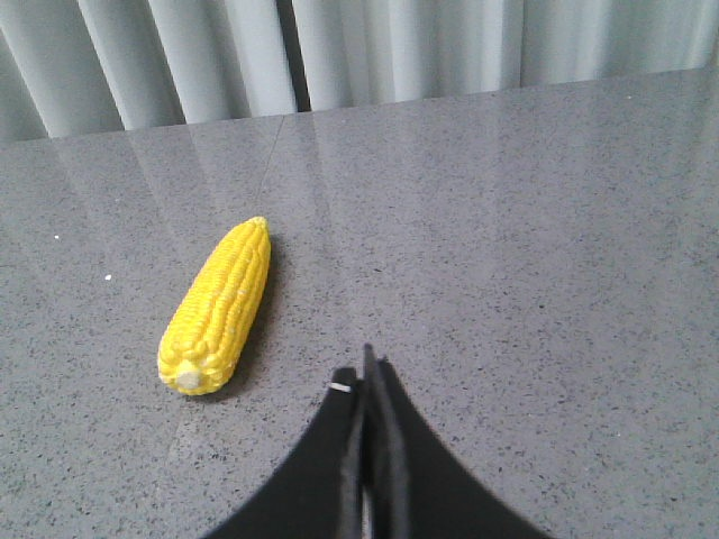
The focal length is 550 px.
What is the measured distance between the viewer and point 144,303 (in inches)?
17.19

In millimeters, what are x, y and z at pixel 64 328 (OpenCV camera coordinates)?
(-221, 55, 422)

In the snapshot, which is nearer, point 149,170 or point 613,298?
point 613,298

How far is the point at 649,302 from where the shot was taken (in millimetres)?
374

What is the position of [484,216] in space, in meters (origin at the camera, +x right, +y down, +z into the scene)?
(0.112, -0.035, 0.483)

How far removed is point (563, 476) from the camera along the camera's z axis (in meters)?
0.282

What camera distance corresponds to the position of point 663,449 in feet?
0.944

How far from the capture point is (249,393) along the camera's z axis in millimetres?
351

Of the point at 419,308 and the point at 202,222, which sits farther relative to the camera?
the point at 202,222

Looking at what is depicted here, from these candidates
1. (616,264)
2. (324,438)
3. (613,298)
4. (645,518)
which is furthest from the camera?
(616,264)

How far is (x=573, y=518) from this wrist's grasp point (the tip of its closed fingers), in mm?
202

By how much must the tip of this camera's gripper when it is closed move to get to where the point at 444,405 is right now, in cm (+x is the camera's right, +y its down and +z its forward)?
(4.9, 5.6, 20.9)

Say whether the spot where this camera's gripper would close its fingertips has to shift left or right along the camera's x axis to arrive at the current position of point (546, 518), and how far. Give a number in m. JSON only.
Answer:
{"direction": "right", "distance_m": 0.088}

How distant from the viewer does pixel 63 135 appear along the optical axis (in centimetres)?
77.3

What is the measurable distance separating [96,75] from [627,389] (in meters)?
0.736

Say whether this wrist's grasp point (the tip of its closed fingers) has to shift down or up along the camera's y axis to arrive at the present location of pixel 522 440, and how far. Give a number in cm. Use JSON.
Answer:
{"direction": "down", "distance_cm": 6.8}

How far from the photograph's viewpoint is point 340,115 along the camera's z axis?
71.3cm

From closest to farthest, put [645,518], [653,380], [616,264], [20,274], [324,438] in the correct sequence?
[324,438]
[645,518]
[653,380]
[616,264]
[20,274]

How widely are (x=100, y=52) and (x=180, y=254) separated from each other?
0.370m

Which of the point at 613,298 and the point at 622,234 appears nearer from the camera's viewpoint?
the point at 613,298

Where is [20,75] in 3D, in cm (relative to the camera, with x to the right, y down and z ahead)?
(-44.8, -24.1, 74.4)

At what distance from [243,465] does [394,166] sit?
356 millimetres

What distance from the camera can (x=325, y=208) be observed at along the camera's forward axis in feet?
1.731

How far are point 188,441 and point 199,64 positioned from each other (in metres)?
0.542

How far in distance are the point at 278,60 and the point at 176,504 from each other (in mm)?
561

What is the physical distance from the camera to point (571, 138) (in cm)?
58.1

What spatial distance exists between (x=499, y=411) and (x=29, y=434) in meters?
0.286
